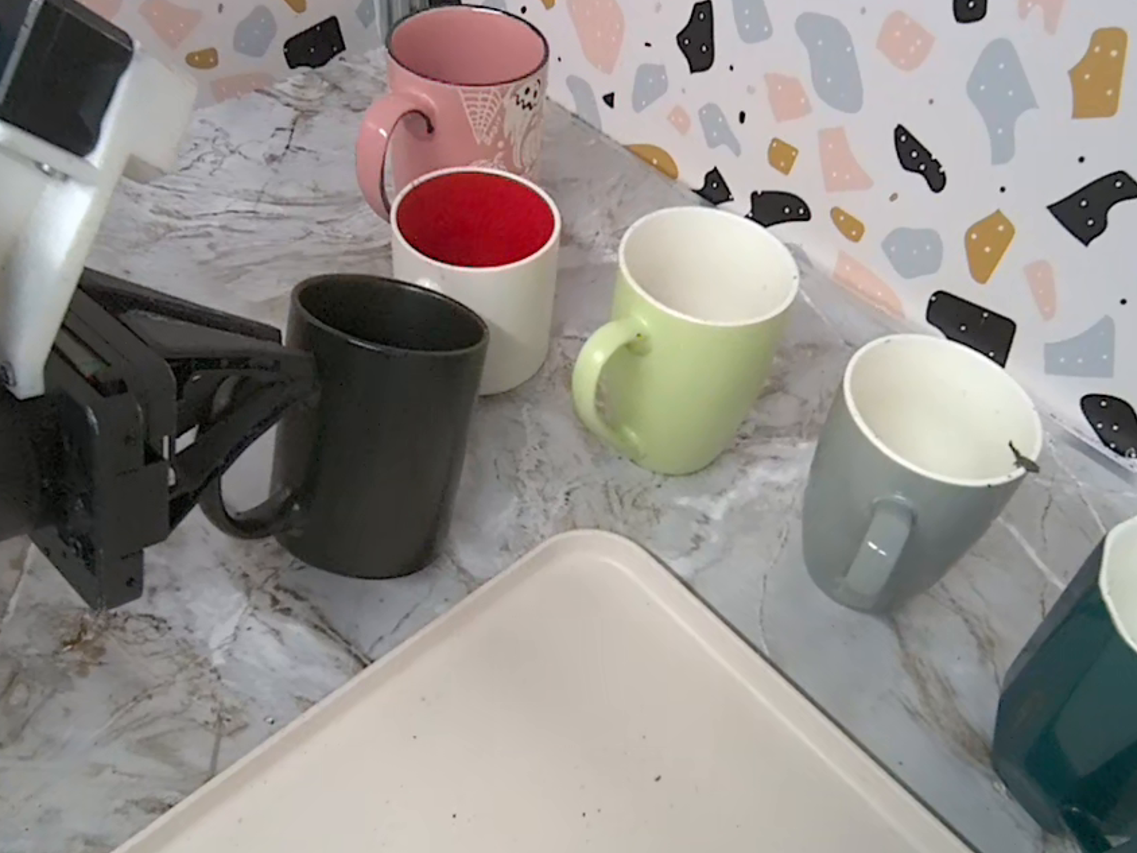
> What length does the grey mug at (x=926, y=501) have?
around 0.117 meters
